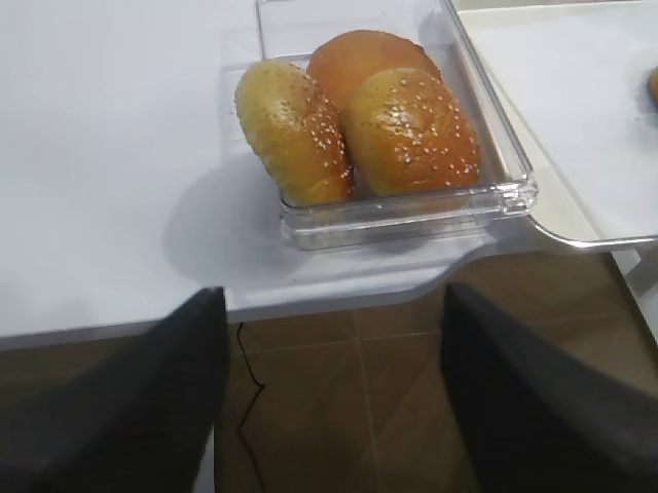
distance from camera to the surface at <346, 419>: 102.7 cm
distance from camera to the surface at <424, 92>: 24.7 cm
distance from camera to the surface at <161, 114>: 34.8 cm
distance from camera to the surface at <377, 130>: 24.0 cm
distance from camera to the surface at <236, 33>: 39.6 cm
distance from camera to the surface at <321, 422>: 102.2 cm
